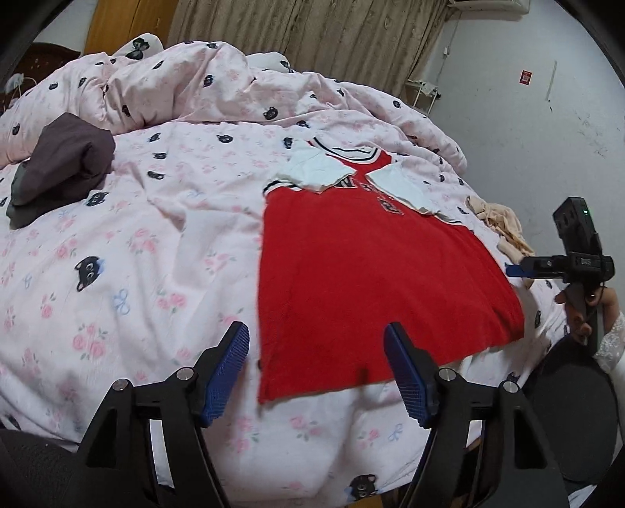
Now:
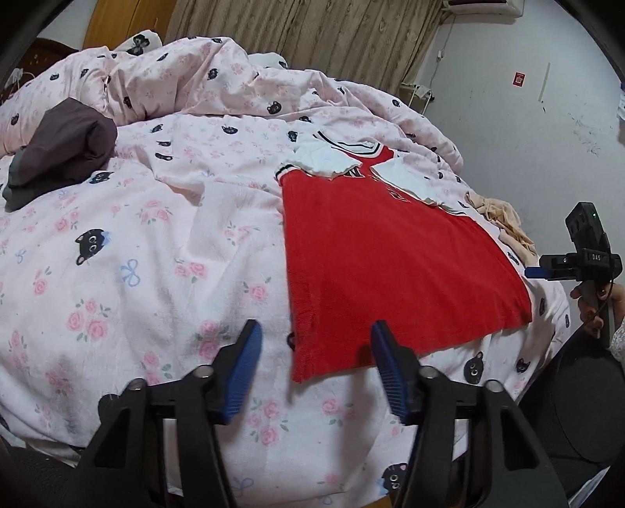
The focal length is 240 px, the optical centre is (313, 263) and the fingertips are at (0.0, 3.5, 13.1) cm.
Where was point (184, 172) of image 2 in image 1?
[174, 192]
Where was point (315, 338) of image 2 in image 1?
[282, 364]
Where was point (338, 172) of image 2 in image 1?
[328, 185]
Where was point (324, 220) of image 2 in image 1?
[305, 241]
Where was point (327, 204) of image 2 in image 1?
[312, 223]
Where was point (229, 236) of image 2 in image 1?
[208, 265]
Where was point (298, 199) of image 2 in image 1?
[280, 219]
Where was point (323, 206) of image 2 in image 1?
[307, 225]
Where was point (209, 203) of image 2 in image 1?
[190, 233]
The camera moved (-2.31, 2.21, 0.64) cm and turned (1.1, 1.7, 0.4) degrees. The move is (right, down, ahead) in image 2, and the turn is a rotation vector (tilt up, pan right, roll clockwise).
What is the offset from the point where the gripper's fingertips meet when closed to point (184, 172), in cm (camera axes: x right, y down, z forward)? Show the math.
Match in image 1: (174, 192)
Lens distortion: too large to triangulate
Depth by eye ≈ 20.6 cm
Right of the camera ≈ -13.1 cm
Down from the camera ≈ -9.3 cm
From the fingertips = (right, down, depth) - fingertips = (-13.1, -9.3, 20.6) - (0.0, 3.5, 13.1) = (-13.1, -12.8, 7.5) cm
Would closing now pinch that exact spot? no
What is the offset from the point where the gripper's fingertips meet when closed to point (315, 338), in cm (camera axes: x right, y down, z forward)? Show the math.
Match in image 1: (282, 364)
Lens distortion: too large to triangulate
Depth by eye ≈ 11.9 cm
Right of the camera = (x - centre x) × depth / focal length = (315 - 313) × 11.9 / 240 = 0.1 cm
Down from the camera = (y - centre y) × depth / focal length = (338 - 263) × 11.9 / 240 = 3.7 cm
From the fingertips = (right, down, depth) - fingertips = (0.1, 3.7, 11.9) - (0.0, 3.5, 13.1) = (0.1, 0.2, -1.2) cm
Would closing now pinch that exact spot? yes
